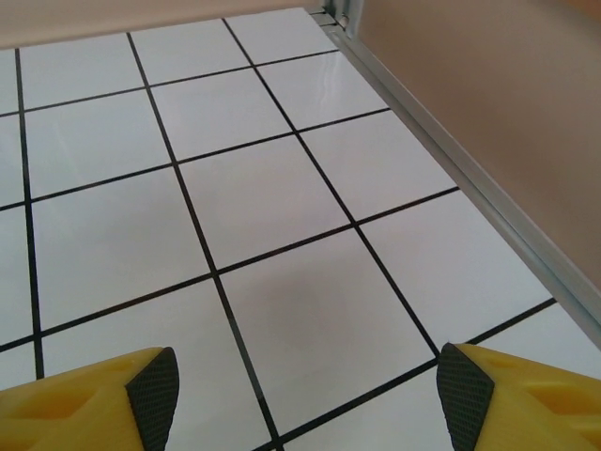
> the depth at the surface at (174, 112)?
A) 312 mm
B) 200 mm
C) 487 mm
A
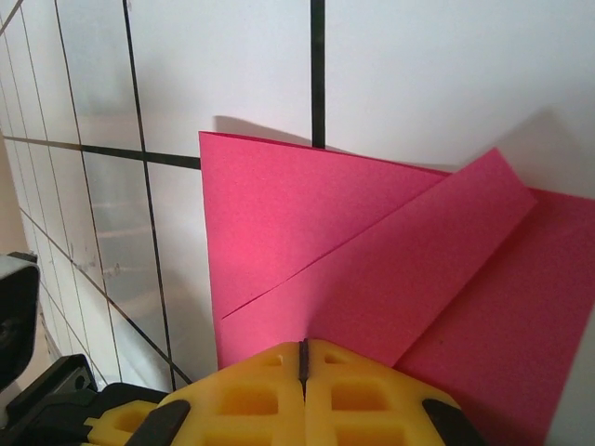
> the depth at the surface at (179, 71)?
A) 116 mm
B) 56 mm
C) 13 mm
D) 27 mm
A
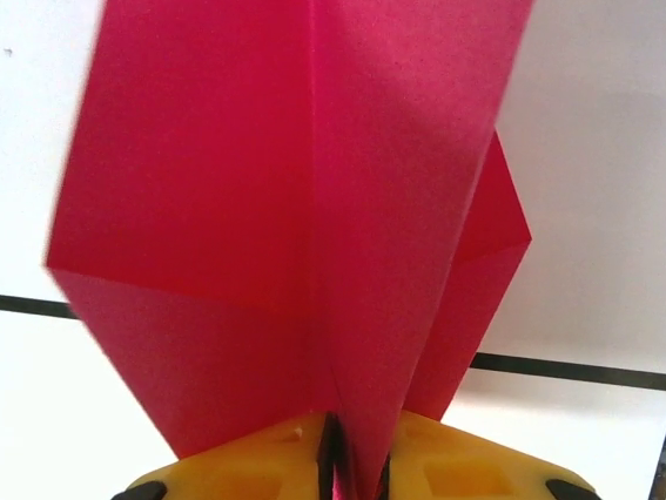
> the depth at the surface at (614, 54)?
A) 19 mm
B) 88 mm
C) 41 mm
B
